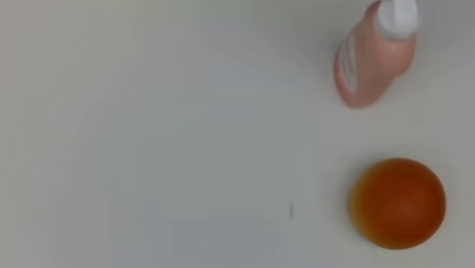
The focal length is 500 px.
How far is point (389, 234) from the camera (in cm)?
36.9
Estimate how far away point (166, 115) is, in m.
0.437
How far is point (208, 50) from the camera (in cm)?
44.4
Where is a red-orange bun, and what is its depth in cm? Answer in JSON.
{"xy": [396, 204], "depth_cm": 36.2}
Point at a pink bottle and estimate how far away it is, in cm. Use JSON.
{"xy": [374, 53], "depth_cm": 33.9}
